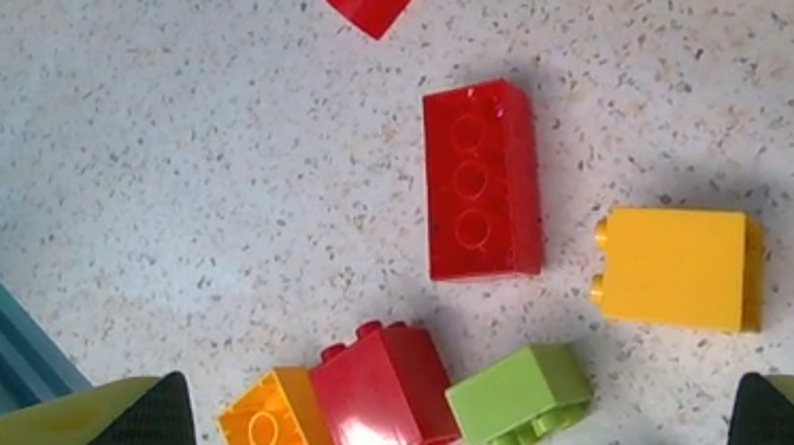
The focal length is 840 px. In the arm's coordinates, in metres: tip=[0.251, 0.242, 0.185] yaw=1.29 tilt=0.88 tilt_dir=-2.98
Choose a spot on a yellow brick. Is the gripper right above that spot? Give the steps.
Yellow brick: at (684, 269)
Spot straight below the gripper: (742, 391)
Offset right in the image ≈ -0.006 m
Offset up in the image ≈ 0.033 m
Image right, in the arm's axes = (cos(yaw), sin(yaw)) = (cos(1.29), sin(1.29)) = (0.277, 0.961)
Image up, in the arm's axes = (-sin(yaw), cos(yaw)) = (-0.961, 0.277)
Move = offset right × image right + offset up × image up = -0.006 × (0.277, 0.961) + 0.033 × (-0.961, 0.277) = (-0.033, 0.003) m
Goal = tip + move = (0.251, 0.242) + (-0.033, 0.003) = (0.218, 0.245) m
Length of the move = √((-0.033)² + 0.003²) = 0.033 m
Lined up (within 0.02 m)? 0.033 ≥ 0.02, so no
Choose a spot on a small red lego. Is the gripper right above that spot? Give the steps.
Small red lego: at (382, 386)
Spot straight below the gripper: (742, 391)
Offset right in the image ≈ -0.104 m
Offset up in the image ≈ 0.002 m
Image right, in the arm's axes = (cos(yaw), sin(yaw)) = (cos(1.29), sin(1.29)) = (0.277, 0.961)
Image up, in the arm's axes = (-sin(yaw), cos(yaw)) = (-0.961, 0.277)
Move = offset right × image right + offset up × image up = -0.104 × (0.277, 0.961) + 0.002 × (-0.961, 0.277) = (-0.031, -0.099) m
Goal = tip + move = (0.251, 0.242) + (-0.031, -0.099) = (0.220, 0.143) m
Length of the move = √((-0.031)² + (-0.099)²) = 0.104 m
Lined up (within 0.02 m)? 0.104 ≥ 0.02, so no
